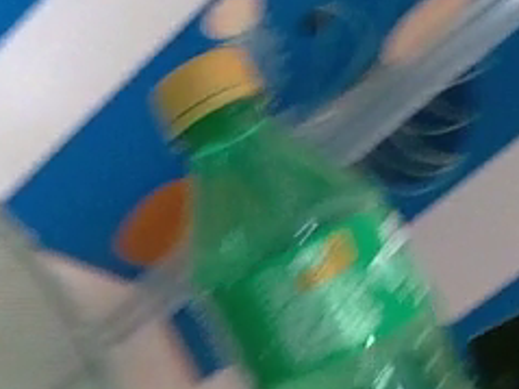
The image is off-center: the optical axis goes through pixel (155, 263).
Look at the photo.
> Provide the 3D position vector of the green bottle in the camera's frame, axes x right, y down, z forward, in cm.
(4.2, 0.7, 22.1)
